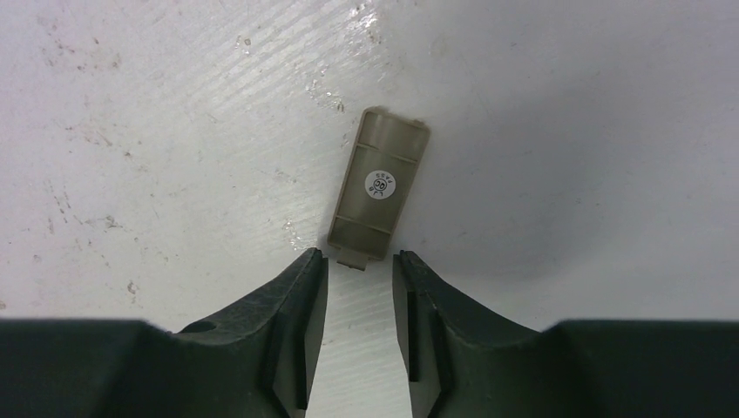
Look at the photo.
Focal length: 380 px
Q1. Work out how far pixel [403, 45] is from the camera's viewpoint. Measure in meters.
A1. 0.119 m.

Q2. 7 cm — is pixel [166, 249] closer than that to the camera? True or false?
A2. False.

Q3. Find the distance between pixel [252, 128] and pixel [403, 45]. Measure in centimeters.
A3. 6.0 cm.

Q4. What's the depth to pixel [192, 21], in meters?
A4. 0.123 m.

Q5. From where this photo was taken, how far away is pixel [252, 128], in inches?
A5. 5.3 in.

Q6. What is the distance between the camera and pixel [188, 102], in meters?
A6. 0.134 m.

